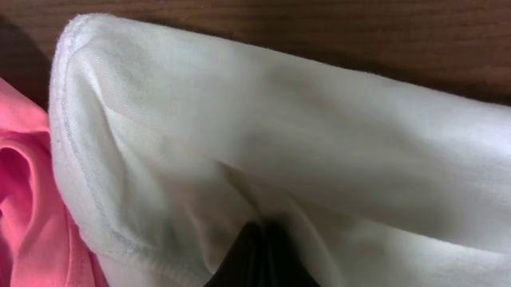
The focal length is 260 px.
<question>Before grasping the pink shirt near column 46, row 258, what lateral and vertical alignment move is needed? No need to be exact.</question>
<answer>7 centimetres to the left, 0 centimetres down</answer>
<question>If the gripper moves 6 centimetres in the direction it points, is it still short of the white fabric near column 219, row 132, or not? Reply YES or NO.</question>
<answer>NO</answer>
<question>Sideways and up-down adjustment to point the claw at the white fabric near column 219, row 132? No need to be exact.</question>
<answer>1 centimetre to the left, 3 centimetres up</answer>
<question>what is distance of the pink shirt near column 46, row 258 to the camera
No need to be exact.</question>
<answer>9 centimetres</answer>
